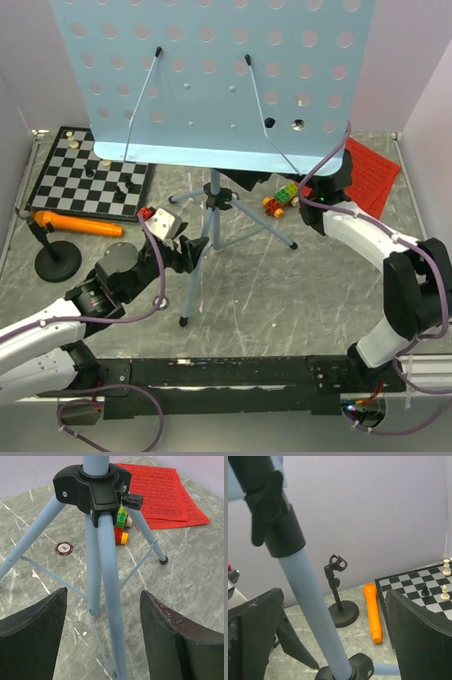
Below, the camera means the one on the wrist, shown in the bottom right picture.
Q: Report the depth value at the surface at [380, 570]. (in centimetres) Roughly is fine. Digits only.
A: 83
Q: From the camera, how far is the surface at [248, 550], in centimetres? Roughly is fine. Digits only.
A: 72
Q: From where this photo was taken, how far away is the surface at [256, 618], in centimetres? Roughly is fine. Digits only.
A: 10
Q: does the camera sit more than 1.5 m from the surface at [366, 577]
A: no
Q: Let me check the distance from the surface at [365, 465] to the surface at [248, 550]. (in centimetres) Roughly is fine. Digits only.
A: 49
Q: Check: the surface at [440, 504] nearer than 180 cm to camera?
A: yes
